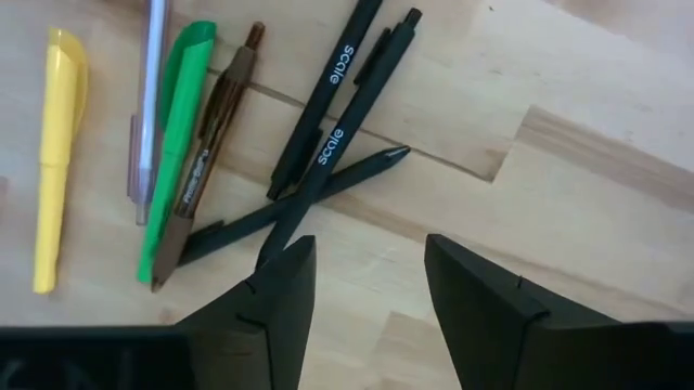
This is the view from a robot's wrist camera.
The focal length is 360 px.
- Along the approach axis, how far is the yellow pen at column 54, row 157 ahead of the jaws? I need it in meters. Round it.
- Approx. 0.07m.
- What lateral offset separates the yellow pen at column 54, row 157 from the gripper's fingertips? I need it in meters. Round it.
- Around 0.15m to the left.
